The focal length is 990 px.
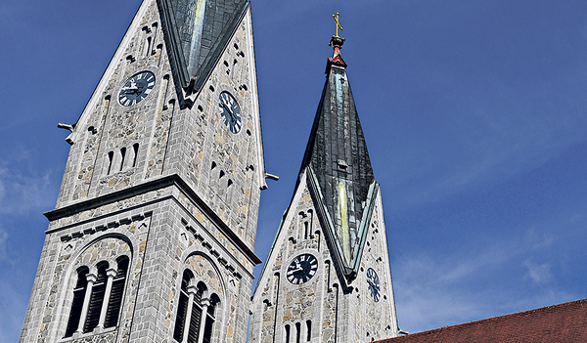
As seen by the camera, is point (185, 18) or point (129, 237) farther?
point (185, 18)

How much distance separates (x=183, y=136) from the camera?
28.8 m

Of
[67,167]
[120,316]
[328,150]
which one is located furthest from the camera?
[328,150]

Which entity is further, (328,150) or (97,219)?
(328,150)

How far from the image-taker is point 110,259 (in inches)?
1070

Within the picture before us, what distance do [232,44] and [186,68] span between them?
3502 millimetres

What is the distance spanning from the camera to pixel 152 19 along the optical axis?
110 feet

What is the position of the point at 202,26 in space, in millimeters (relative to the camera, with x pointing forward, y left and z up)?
(32938, 3057, 4838)

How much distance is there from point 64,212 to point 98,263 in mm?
2422

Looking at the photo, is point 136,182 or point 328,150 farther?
point 328,150

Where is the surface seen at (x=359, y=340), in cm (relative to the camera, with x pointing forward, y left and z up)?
(3738, -250, -642)

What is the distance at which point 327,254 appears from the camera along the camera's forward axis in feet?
130

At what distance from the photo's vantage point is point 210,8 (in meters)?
33.9

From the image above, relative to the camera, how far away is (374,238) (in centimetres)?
4203

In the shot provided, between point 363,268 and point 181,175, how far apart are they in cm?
1380

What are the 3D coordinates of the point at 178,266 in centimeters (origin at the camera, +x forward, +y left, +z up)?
(2698, 315, -260)

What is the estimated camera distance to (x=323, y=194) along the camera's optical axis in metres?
42.0

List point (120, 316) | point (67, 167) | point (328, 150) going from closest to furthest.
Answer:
point (120, 316) → point (67, 167) → point (328, 150)

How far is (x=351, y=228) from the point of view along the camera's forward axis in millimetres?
40875

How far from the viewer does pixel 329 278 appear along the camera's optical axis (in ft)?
128

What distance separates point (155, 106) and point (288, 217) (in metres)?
13.0

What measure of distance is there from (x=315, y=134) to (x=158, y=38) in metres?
13.9

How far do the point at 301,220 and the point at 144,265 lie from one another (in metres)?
15.9
